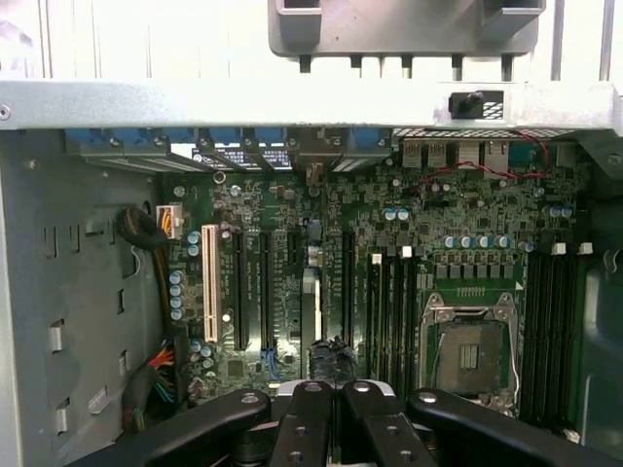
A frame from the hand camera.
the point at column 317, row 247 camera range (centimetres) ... 22.8
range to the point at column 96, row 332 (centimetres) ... 20.5
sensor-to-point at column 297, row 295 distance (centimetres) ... 29.2
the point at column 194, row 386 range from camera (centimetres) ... 29.1
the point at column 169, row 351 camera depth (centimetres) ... 26.8
